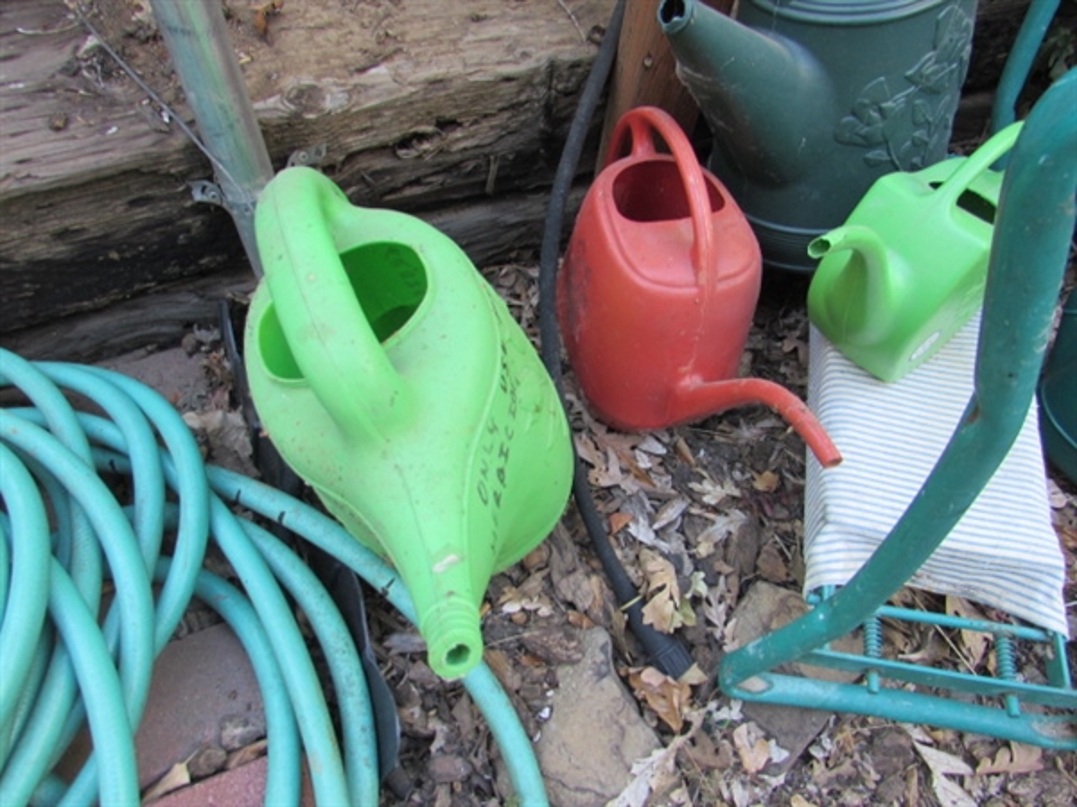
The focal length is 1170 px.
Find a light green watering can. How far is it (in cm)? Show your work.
Position in the image: (404, 400)
Edge pixels: (289, 171), (480, 659)
Apparent span = √((480 - 289)² + (659 - 171)²) = 524 px
Real span ≈ 32.5 cm
Depth = focal length · real span / apparent span = 1170 · 32.5 / 524 = 72.6 cm
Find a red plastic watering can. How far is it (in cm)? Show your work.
Position in the image: (663, 289)
Edge pixels: (623, 117), (699, 418)
Apparent span = √((699 - 623)² + (418 - 117)²) = 310 px
Real span ≈ 24.9 cm
Depth = focal length · real span / apparent span = 1170 · 24.9 / 310 = 94.0 cm
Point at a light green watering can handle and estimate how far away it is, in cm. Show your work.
Position in the image: (323, 303)
Edge pixels: (280, 174), (370, 436)
Apparent span = √((370 - 280)² + (436 - 174)²) = 277 px
Real span ≈ 15.8 cm
Depth = focal length · real span / apparent span = 1170 · 15.8 / 277 = 66.7 cm
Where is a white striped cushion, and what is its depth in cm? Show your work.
Position in the image: (898, 470)
Edge pixels: (808, 373), (1067, 624)
Apparent span = √((1067 - 808)² + (624 - 373)²) = 361 px
Real span ≈ 28.6 cm
Depth = focal length · real span / apparent span = 1170 · 28.6 / 361 = 92.7 cm
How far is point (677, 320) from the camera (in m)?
0.906
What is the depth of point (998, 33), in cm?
116.7
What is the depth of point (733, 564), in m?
1.008
